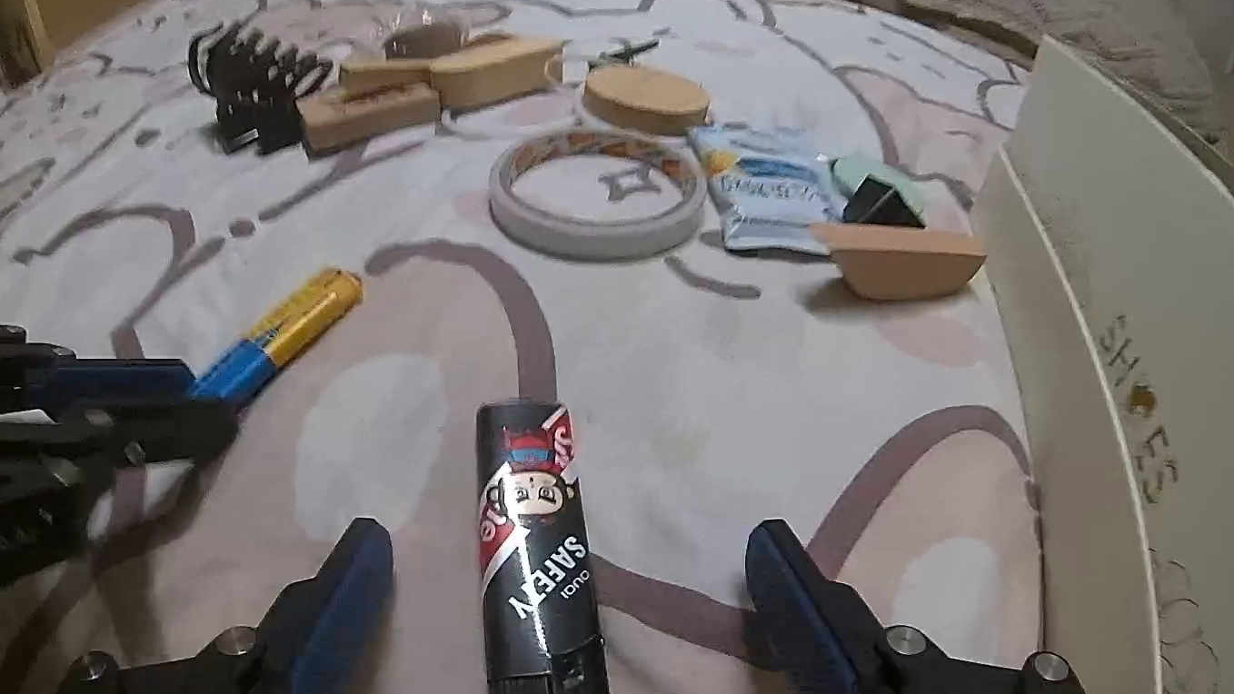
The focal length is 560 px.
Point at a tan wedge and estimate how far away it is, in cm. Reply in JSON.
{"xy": [900, 269], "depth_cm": 17.9}
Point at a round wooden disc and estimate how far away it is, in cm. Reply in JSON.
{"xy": [645, 96], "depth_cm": 25.5}
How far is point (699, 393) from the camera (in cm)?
16.0
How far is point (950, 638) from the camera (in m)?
0.109
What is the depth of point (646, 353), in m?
0.169
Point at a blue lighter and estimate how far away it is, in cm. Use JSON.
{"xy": [286, 337], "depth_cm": 16.1}
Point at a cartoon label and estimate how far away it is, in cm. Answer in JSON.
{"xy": [541, 573], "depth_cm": 11.5}
